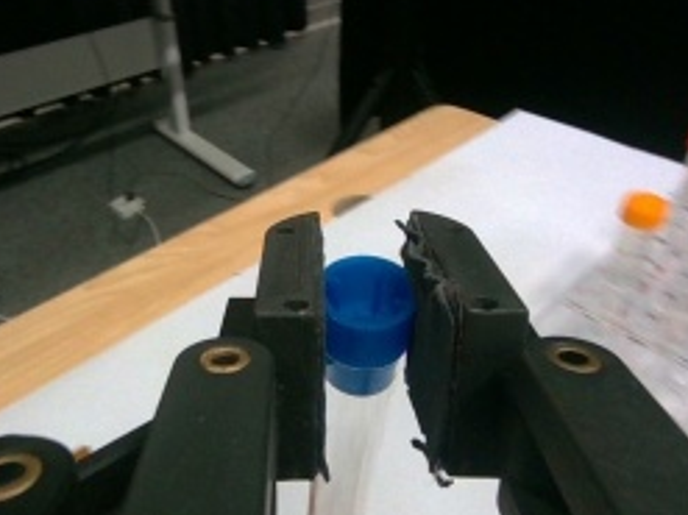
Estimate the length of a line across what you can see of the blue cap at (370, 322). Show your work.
Real span: about 2.2 cm
Edges: (370, 257), (370, 393)
Span in the image = 393 - 257 = 136 px
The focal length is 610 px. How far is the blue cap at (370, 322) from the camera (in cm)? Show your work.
Depth = focal length * real span / span in the image = 610 * 2.2 / 136 = 9.9 cm
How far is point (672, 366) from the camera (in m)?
0.291
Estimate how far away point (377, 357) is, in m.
0.089
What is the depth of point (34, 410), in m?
0.359
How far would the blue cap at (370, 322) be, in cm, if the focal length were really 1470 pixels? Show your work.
Depth = focal length * real span / span in the image = 1470 * 2.2 / 136 = 23.8 cm
